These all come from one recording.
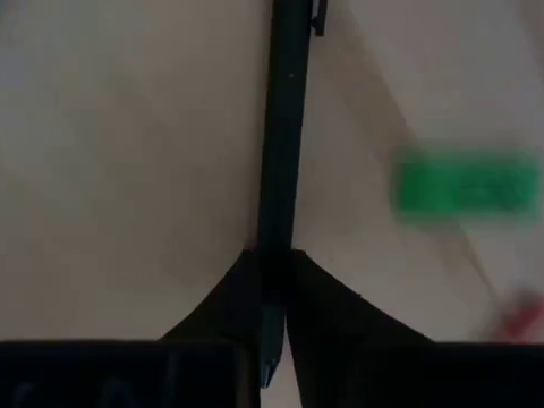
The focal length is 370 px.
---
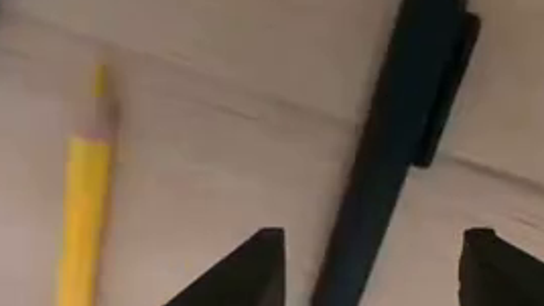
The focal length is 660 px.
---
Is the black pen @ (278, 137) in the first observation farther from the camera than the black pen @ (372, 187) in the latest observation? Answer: No.
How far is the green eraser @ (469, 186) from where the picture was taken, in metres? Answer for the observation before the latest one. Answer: 0.120
